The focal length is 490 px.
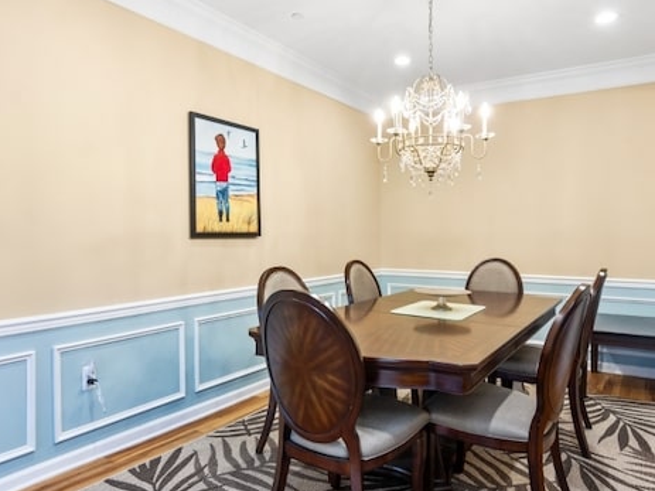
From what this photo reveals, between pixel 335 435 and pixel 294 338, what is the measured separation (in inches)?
14.1

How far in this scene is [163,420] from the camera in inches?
117

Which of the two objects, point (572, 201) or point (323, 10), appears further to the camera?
point (572, 201)

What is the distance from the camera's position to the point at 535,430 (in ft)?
5.92

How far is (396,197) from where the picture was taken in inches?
208

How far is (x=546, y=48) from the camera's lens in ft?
12.4

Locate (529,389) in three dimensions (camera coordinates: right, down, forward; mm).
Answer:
(1519, 1082, 3691)

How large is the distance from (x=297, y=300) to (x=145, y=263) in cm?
153

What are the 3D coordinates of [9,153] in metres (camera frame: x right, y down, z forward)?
(-1.46, -0.42, 2.22)

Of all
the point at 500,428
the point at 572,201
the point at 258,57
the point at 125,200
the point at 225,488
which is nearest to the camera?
the point at 500,428

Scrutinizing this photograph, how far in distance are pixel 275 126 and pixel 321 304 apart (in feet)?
8.15

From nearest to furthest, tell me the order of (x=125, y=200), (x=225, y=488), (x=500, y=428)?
(x=500, y=428)
(x=225, y=488)
(x=125, y=200)

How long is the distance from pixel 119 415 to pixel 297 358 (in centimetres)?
154

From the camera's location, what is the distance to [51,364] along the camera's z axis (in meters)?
2.40

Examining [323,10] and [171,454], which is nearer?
[171,454]

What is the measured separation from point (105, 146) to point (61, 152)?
0.25 metres

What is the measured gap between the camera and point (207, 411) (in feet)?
10.6

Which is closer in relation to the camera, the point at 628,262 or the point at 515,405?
the point at 515,405

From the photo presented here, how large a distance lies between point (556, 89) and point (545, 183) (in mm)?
844

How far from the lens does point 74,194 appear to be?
8.13ft

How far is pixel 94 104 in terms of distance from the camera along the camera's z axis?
2.56 m

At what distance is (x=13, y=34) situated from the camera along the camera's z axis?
2224 millimetres

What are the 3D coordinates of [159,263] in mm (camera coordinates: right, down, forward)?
(-1011, 109, 2926)
